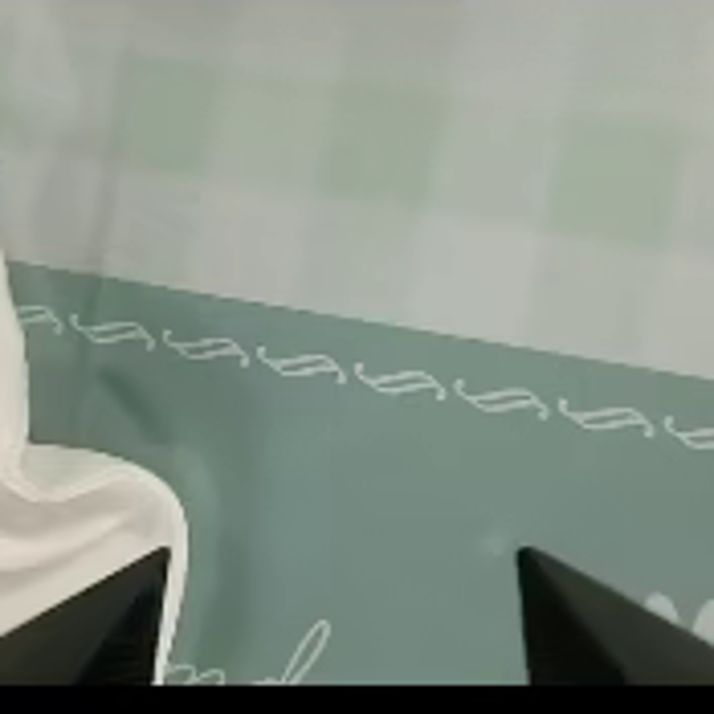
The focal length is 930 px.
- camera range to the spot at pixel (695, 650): 5.6 inches.
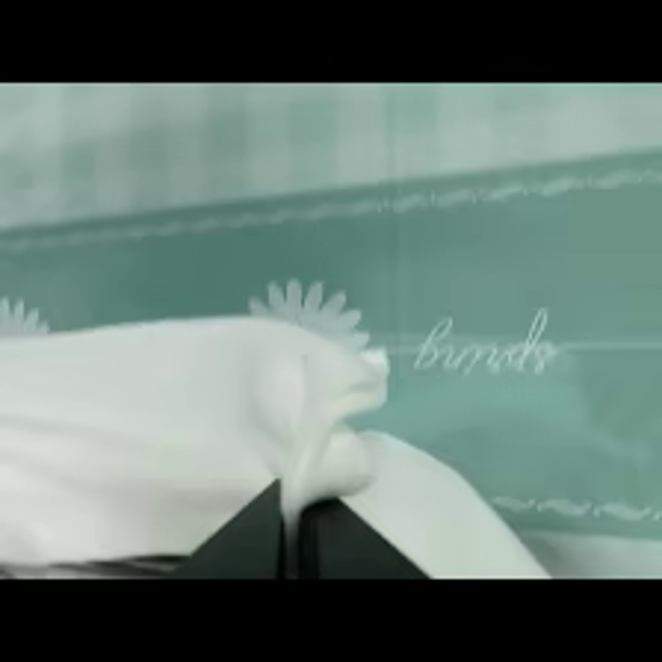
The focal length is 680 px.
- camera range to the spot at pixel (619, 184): 17.9 inches.
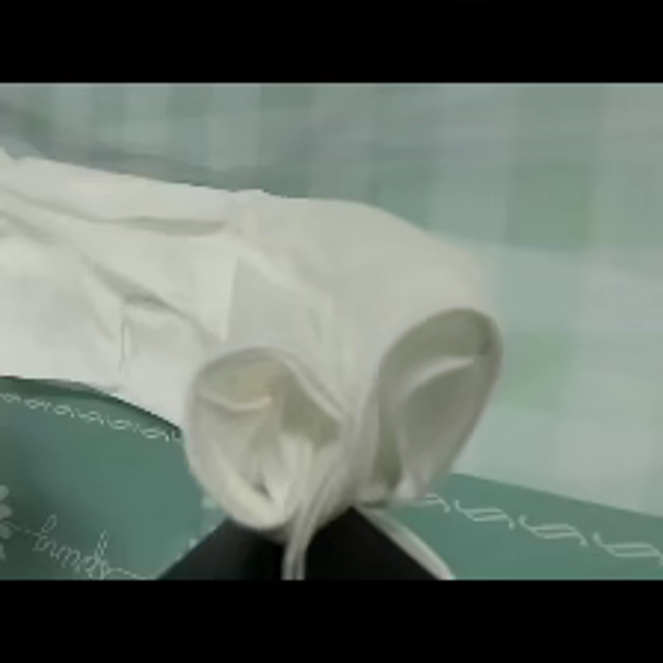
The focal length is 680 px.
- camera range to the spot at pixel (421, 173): 13.7 inches.
